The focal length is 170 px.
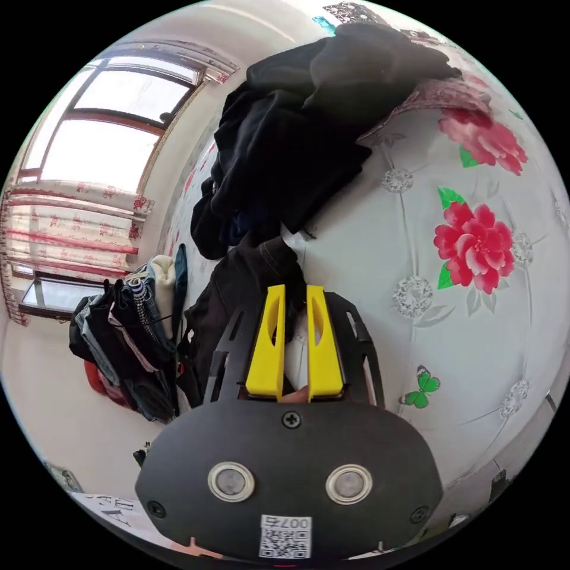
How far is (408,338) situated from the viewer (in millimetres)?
116

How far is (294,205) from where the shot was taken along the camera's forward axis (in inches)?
7.14

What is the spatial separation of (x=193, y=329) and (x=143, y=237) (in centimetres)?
157.1

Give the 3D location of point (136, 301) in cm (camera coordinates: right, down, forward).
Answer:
(-53.9, 3.8, 45.5)

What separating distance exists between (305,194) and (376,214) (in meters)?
0.08

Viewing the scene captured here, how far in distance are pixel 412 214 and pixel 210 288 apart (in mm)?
361

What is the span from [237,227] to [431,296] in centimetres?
30.6

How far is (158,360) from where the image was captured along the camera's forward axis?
579 mm

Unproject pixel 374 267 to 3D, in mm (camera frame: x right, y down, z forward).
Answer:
(83, -22, 144)

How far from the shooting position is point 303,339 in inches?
7.41

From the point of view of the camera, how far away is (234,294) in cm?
27.5

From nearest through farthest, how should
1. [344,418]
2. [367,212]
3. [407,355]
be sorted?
1. [344,418]
2. [407,355]
3. [367,212]

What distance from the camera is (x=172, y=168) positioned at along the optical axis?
3.554 ft

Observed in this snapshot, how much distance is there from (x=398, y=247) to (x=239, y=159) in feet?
0.69

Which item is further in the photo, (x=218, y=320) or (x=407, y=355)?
(x=218, y=320)

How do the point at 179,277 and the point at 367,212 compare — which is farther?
the point at 179,277

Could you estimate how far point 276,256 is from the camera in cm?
17.6

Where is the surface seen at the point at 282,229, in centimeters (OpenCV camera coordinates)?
(-0.6, -8.7, 22.9)

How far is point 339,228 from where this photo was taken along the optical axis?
17.2 cm

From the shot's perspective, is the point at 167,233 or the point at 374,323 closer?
the point at 374,323

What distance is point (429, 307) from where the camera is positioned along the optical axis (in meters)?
0.11

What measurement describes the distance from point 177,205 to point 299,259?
1.52m

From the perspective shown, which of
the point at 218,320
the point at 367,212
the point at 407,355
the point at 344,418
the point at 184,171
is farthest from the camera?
the point at 184,171
